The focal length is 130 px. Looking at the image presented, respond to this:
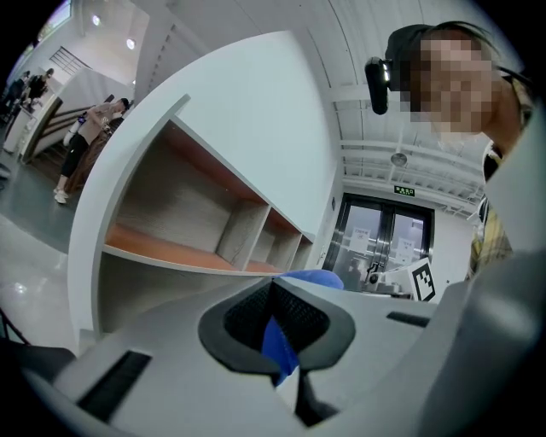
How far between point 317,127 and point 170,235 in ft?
3.721

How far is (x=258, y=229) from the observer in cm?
35.3

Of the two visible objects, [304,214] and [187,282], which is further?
[304,214]

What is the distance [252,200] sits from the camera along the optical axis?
0.391m

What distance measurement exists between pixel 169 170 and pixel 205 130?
0.475ft

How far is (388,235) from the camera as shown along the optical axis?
1.934 meters

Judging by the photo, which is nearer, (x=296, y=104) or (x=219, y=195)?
(x=219, y=195)

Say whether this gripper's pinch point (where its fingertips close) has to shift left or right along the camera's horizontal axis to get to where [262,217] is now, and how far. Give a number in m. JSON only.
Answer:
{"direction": "left", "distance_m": 0.036}

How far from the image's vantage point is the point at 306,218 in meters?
0.985

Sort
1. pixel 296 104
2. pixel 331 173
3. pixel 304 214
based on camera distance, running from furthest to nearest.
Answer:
pixel 331 173 > pixel 304 214 > pixel 296 104

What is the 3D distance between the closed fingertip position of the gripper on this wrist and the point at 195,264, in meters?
0.211

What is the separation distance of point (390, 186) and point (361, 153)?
0.826 metres

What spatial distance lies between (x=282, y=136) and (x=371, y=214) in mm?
2585

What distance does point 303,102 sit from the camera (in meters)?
0.633

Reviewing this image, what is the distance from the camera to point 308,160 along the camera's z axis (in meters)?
0.815

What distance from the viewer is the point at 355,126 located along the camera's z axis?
4.391 ft

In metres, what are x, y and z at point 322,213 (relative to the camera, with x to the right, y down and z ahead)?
(0.520, -0.039, 1.293)

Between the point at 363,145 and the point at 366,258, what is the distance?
191.5cm

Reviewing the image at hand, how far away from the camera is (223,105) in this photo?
0.301 m

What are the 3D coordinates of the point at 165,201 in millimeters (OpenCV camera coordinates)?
(-261, -38, 260)

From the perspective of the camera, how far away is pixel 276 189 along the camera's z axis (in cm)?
60.3

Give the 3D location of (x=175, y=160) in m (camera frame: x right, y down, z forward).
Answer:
(-0.237, -0.141, 0.256)

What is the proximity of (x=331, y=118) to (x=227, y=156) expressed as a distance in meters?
1.396

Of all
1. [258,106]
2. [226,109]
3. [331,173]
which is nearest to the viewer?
[226,109]

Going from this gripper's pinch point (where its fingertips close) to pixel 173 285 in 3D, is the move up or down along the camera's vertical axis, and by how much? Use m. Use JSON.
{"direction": "down", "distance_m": 0.148}

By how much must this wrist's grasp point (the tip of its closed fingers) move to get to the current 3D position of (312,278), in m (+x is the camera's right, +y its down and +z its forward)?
(0.038, 0.017, 0.026)

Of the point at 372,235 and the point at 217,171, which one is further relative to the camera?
the point at 372,235
